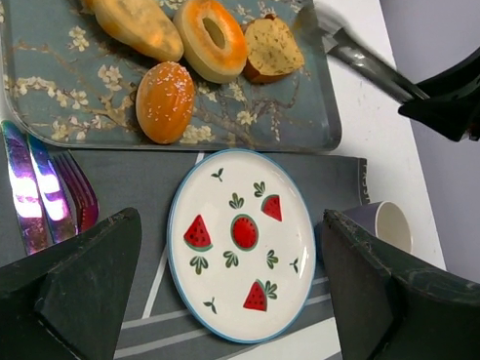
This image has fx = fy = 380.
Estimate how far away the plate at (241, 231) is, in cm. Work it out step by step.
Actual size ≈ 20.2 cm
Opposite edges: (241, 150), (241, 341)
Size in the image = 341 - 150 = 191 px
Distance = focal length · actual size / size in the image = 380 · 20.2 / 191 = 40.2 cm
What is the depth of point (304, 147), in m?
0.54
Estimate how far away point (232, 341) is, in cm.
38.3
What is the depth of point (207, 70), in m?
0.41
